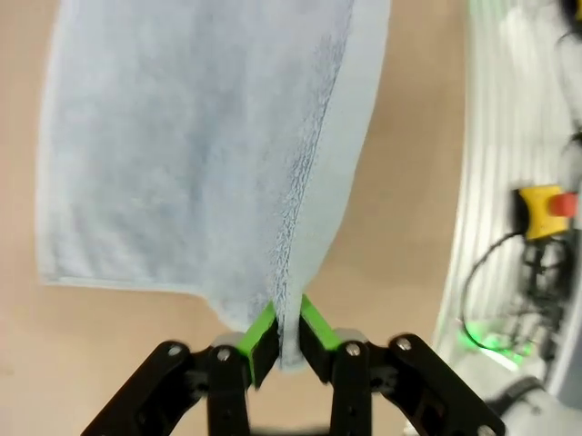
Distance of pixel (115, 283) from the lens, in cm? 27.1 cm.
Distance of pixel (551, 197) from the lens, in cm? 39.0 cm.
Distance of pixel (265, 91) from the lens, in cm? 26.0 cm.
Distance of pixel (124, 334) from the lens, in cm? 27.8 cm.
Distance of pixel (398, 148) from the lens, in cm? 28.2 cm.
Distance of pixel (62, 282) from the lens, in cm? 26.4 cm.
